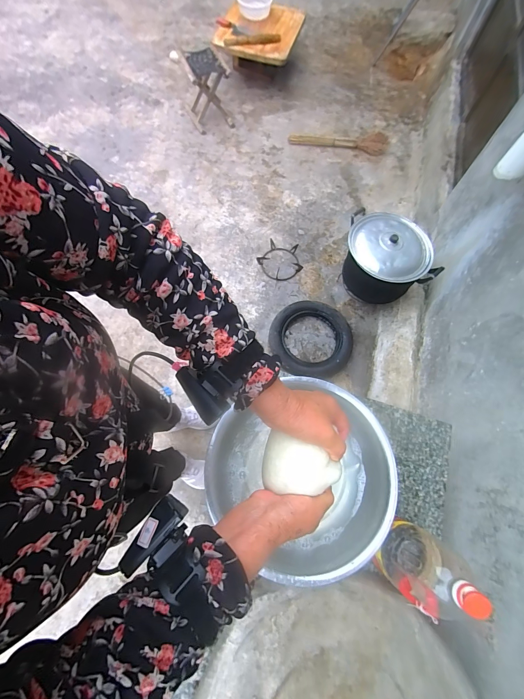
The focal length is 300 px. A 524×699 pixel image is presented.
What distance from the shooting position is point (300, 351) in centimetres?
133.1

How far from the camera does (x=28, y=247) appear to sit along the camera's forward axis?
17.1 centimetres

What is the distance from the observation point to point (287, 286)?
1.436m

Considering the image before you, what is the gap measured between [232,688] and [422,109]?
276.7 centimetres

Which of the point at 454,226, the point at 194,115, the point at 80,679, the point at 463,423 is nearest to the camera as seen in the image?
the point at 80,679

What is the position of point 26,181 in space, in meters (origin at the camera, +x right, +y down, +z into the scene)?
(-0.127, -0.090, 0.159)

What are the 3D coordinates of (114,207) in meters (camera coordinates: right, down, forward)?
(-0.105, -0.101, 0.211)

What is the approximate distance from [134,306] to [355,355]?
1.210 metres

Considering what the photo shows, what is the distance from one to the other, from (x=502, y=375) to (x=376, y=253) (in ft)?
1.938

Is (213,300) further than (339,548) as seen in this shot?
No

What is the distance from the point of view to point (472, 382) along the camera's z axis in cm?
85.9

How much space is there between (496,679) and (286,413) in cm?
71.4

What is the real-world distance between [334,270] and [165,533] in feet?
4.581

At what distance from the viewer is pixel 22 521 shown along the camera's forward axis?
0.139 metres

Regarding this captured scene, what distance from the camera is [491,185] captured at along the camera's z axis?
1016 millimetres

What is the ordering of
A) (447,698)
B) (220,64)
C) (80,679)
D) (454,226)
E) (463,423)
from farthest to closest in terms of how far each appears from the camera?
(220,64) → (454,226) → (463,423) → (447,698) → (80,679)

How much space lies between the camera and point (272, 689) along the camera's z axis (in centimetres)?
50.5

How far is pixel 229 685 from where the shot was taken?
0.516 metres

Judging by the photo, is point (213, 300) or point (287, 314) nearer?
point (213, 300)

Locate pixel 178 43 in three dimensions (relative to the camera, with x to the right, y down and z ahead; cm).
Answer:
(-57.1, -209.4, 202.7)

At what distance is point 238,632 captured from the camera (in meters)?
0.552

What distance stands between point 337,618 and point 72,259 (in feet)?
2.404

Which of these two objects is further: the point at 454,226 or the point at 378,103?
the point at 378,103
